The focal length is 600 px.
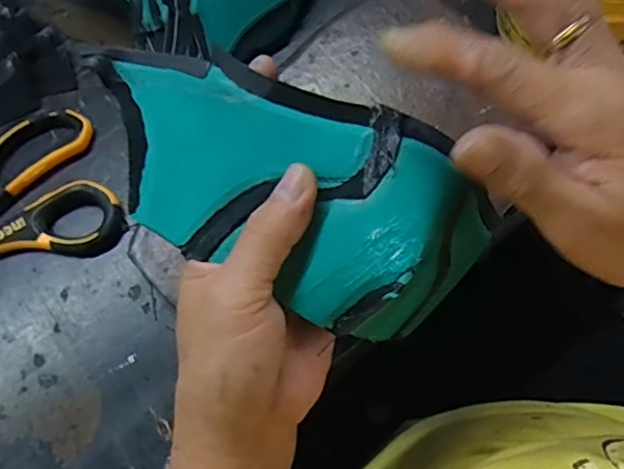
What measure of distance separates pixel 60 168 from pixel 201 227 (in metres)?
0.18

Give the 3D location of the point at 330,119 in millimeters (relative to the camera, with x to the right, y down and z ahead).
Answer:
(7, -47, 246)

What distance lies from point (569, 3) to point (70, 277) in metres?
0.30

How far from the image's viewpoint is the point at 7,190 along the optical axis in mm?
375

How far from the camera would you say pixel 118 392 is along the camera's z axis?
1.124ft

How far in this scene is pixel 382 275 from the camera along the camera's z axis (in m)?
0.23

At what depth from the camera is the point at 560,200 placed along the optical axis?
212 millimetres

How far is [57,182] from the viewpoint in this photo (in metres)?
0.38

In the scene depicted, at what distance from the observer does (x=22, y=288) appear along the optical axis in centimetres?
36.4

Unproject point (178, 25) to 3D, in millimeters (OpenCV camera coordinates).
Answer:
(-84, -131, 379)

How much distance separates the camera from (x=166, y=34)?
1.258 feet

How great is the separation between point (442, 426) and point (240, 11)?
299 millimetres

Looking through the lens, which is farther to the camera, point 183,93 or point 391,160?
point 183,93

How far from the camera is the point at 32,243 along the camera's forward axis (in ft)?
1.19

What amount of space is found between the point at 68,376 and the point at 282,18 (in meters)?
0.27

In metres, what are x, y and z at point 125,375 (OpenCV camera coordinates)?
(-0.107, 0.081, 0.346)

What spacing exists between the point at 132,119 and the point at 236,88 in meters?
0.05

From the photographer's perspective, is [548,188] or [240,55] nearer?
[548,188]

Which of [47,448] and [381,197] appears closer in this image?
[381,197]

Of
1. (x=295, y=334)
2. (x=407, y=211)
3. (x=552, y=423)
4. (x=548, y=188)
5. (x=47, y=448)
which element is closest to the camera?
(x=548, y=188)

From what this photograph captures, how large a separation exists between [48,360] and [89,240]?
7.3 cm

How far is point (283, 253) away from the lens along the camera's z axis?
9.31 inches

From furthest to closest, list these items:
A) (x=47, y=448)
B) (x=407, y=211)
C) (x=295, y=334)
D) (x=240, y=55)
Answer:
(x=240, y=55) → (x=47, y=448) → (x=295, y=334) → (x=407, y=211)
